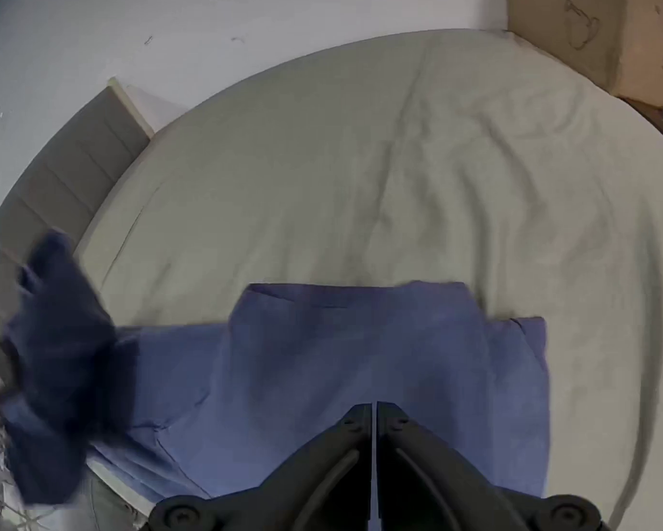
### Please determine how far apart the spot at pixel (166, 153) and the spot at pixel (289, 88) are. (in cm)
It's about 38.7 cm.

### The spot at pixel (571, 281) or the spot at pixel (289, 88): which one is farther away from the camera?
The spot at pixel (289, 88).

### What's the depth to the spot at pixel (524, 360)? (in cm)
About 12.6 cm.

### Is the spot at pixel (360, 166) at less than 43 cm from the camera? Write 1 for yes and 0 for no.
1

